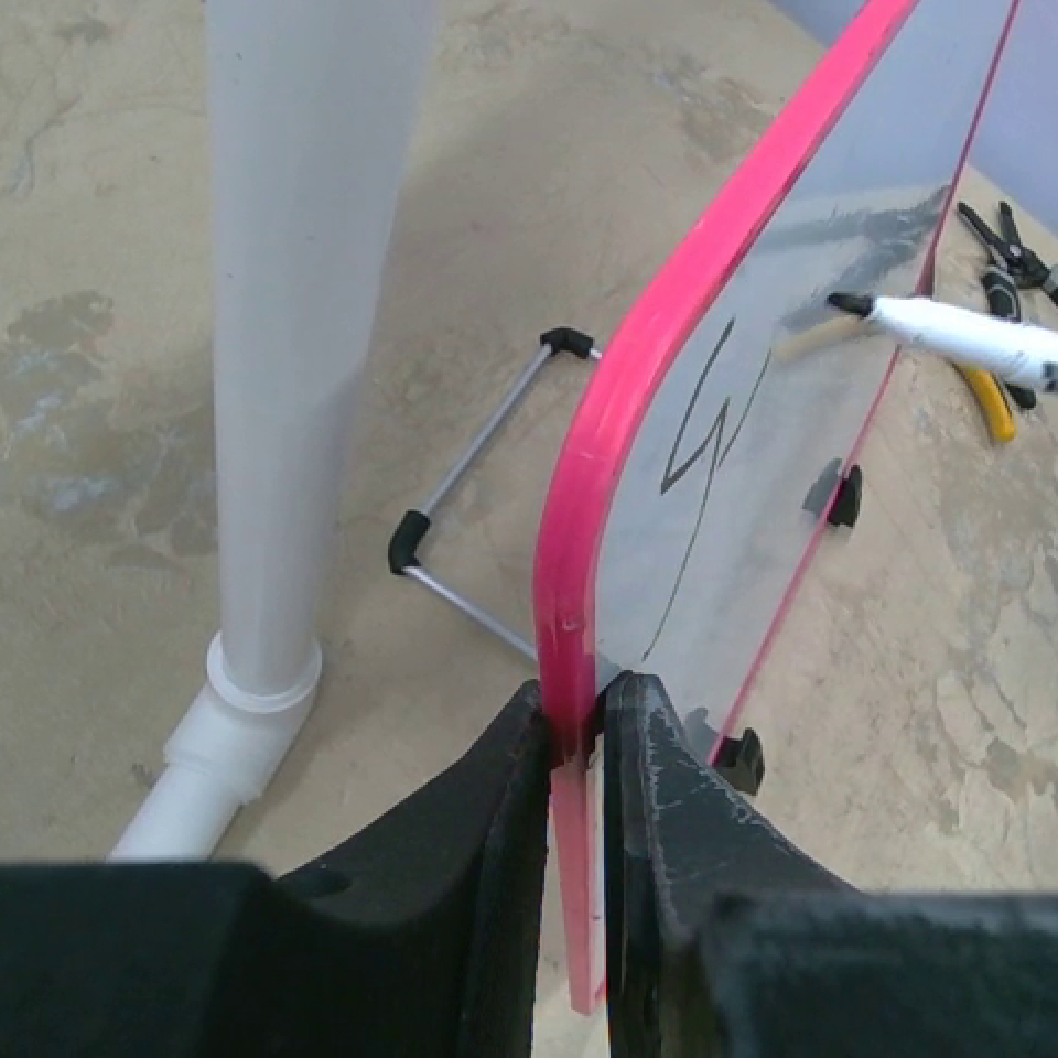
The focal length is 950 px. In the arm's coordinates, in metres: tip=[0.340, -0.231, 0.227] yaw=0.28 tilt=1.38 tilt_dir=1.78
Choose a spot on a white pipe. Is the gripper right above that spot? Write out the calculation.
White pipe: at (316, 60)
Where the gripper would land: (594, 692)
Error right in the image ≈ -0.054 m
Error up in the image ≈ 0.049 m
Image right, in the arm's axes = (cos(yaw), sin(yaw)) = (cos(0.28), sin(0.28)) = (0.961, 0.276)
Image up, in the arm's axes = (-sin(yaw), cos(yaw)) = (-0.276, 0.961)
Move = error right * image right + error up * image up = -0.054 * (0.961, 0.276) + 0.049 * (-0.276, 0.961) = (-0.065, 0.032) m
New position = tip + move = (0.340, -0.231) + (-0.065, 0.032) = (0.275, -0.199) m
Length of the move = sqrt((-0.065)^2 + 0.032^2) = 0.072 m
Lined up (within 0.02 m)? 0.072 >= 0.02, so no
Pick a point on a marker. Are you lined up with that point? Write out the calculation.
Marker: at (1037, 358)
Where the gripper would land: (594, 692)
Error right in the image ≈ 0.061 m
Error up in the image ≈ 0.050 m
Image right, in the arm's axes = (cos(yaw), sin(yaw)) = (cos(0.28), sin(0.28)) = (0.961, 0.276)
Image up, in the arm's axes = (-sin(yaw), cos(yaw)) = (-0.276, 0.961)
Move = error right * image right + error up * image up = 0.061 * (0.961, 0.276) + 0.050 * (-0.276, 0.961) = (0.045, 0.065) m
New position = tip + move = (0.340, -0.231) + (0.045, 0.065) = (0.385, -0.166) m
Length of the move = sqrt(0.045^2 + 0.065^2) = 0.079 m
Lined up (within 0.02 m)? 0.079 >= 0.02, so no
